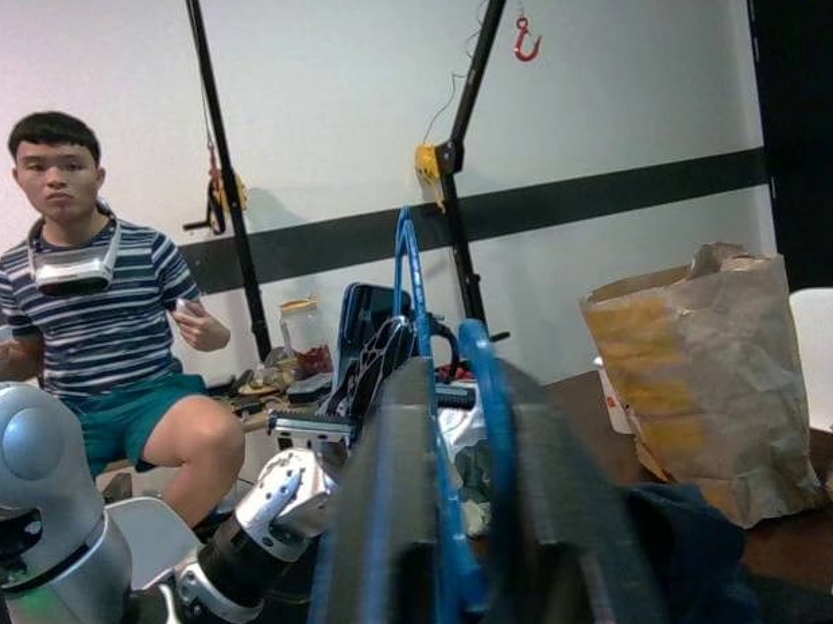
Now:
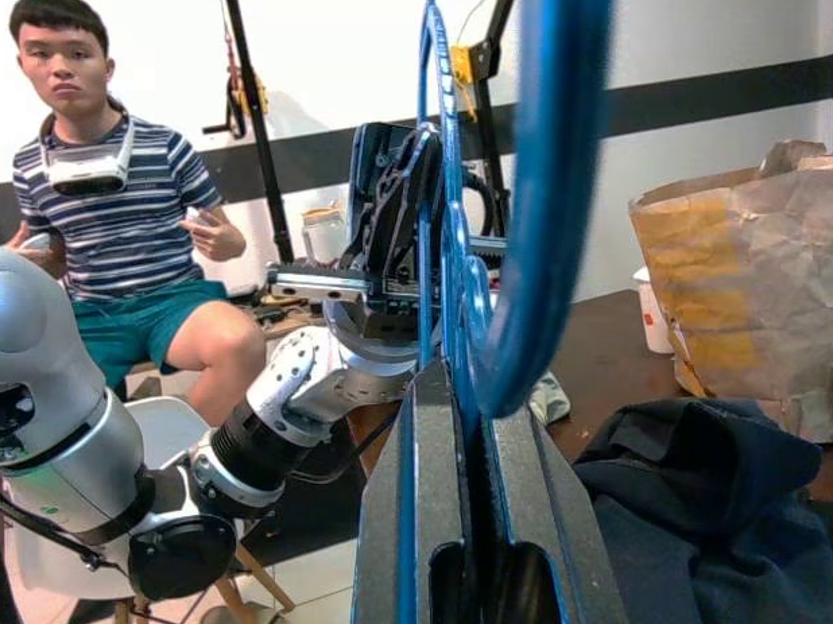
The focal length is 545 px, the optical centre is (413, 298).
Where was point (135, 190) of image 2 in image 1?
[118, 289]
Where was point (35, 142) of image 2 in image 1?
[23, 245]
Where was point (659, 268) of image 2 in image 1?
[611, 360]
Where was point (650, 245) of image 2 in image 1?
[601, 339]
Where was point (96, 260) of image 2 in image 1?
[75, 358]
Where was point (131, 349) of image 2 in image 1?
[107, 447]
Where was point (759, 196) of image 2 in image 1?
[689, 294]
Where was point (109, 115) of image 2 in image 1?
[97, 219]
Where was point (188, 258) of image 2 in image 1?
[167, 352]
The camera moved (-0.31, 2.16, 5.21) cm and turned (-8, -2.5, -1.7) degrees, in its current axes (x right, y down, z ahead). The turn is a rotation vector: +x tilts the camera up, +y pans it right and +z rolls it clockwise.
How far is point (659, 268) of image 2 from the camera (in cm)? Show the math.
Same point in image 1: (611, 360)
Lens distortion: small
Corrected for the turn = (611, 360) rotated by (8, 2.5, 1.7) degrees = (636, 290)
Shift in x = 636 - 659 = -23 px
Pixels from centre = 636 - 413 = 223 px
Depth = (focal length · move right - pixels from centre · move ahead) / shift = (545 · (-0.31) - 223 · 5.21) / (-23) = (-168.95 - 1161.83) / (-23) = -1330.78 / (-23) = 57.9 cm
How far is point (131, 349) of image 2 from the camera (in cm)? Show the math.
Same point in image 1: (107, 447)
Lens distortion: small
Corrected for the turn = (107, 447) rotated by (8, 2.5, 1.7) degrees = (142, 357)
Shift in x = 142 - 131 = 11 px
Pixels from centre = 142 - 413 = -271 px
Depth = (focal length · move right - pixels from centre · move ahead) / shift = (545 · (-0.31) - (-271) · 5.21) / 11 = (-168.95 - (-1411.91)) / 11 = 1242.96 / 11 = 113.0 cm
